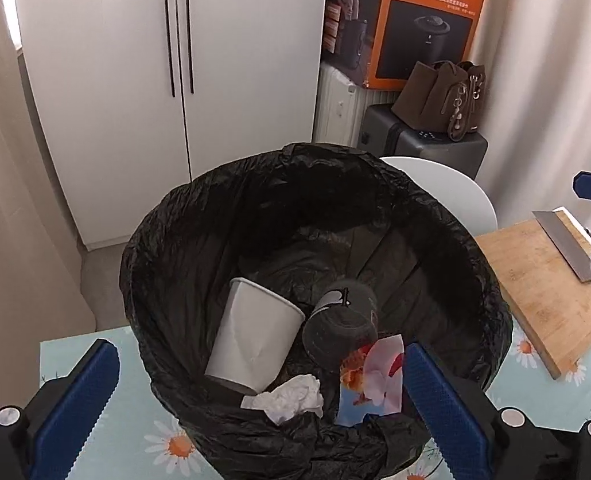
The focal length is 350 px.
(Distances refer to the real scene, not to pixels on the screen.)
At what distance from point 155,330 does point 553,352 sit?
18.75 inches

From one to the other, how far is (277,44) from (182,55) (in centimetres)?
32.6

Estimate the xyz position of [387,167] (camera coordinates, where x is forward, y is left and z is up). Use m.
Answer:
(0.285, -0.077, 0.060)

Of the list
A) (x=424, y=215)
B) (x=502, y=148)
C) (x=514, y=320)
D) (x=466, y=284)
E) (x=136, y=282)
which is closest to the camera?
(x=136, y=282)

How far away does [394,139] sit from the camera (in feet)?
3.394

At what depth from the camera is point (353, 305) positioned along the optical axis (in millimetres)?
307

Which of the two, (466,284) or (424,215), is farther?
(424,215)

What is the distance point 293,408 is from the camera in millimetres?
245

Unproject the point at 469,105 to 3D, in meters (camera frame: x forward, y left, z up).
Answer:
(0.944, -0.547, 0.410)

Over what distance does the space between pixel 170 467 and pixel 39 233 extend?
0.829m

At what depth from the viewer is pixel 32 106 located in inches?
34.48

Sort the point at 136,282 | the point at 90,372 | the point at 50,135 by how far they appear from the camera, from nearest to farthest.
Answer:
the point at 90,372
the point at 136,282
the point at 50,135

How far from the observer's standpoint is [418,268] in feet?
0.988

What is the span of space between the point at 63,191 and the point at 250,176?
3.895 ft

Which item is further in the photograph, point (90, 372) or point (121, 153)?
point (121, 153)

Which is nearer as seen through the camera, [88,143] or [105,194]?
[88,143]

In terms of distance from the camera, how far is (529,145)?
940mm

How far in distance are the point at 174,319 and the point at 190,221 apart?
77mm

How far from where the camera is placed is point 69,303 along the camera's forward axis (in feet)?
3.042

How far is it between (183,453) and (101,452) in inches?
3.26

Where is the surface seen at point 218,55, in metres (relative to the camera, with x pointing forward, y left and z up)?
(1.023, 0.237, 0.605)

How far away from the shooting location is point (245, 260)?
0.350 m

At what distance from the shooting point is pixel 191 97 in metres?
1.089
